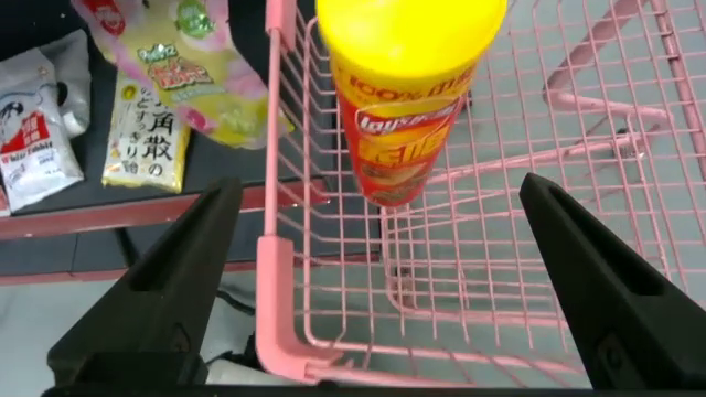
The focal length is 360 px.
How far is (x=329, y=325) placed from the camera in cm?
92.5

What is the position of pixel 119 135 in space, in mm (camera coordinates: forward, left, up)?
(509, 326, 95)

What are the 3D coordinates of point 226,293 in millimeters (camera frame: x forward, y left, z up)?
(1000, 342, -254)

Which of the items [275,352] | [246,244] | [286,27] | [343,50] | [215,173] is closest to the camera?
[343,50]

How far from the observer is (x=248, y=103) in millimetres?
401

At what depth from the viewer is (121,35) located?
35.8 cm

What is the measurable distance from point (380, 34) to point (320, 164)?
13.57 inches

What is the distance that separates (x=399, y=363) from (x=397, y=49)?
2.854ft

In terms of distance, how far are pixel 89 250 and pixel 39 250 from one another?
0.582 feet

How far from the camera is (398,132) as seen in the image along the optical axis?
174mm

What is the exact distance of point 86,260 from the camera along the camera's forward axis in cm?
100.5

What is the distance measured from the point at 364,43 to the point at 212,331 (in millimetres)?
1040

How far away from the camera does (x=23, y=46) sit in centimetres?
61.3

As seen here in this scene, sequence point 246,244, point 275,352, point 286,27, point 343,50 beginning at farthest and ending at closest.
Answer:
point 246,244
point 286,27
point 275,352
point 343,50

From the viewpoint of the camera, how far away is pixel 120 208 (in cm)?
52.9

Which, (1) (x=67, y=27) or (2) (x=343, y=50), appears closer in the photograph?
(2) (x=343, y=50)

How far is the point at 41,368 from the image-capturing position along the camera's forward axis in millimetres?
1112

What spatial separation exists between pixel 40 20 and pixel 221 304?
73.1cm

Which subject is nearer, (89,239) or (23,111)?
(23,111)

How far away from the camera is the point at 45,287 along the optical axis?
3.745ft

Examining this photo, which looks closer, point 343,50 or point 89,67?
point 343,50

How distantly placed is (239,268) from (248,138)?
56.6cm

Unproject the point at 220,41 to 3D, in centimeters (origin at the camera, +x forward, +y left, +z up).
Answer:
(32.3, 11.7, 14.5)
